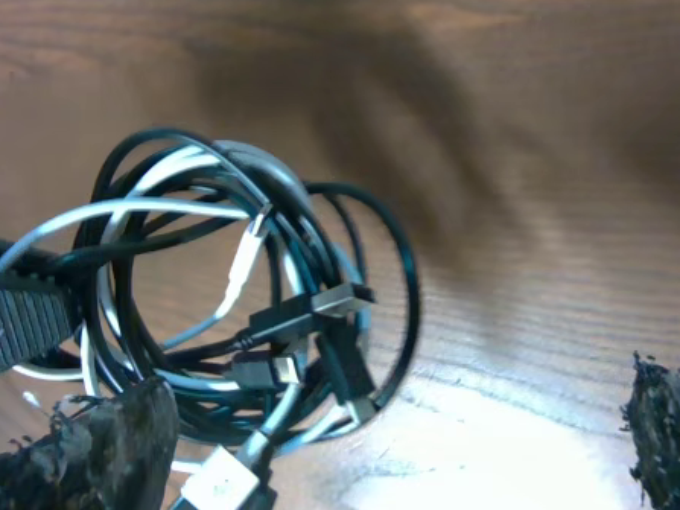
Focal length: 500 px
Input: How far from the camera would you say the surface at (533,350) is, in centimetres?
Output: Around 19.5 cm
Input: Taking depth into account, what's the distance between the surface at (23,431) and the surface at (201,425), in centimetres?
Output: Around 31.0 cm
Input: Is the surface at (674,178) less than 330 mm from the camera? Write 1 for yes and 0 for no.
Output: 1
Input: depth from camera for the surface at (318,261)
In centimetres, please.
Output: Around 13.9 cm
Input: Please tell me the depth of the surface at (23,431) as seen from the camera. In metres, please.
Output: Around 0.381 m
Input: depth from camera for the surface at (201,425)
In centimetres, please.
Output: Around 14.7 cm
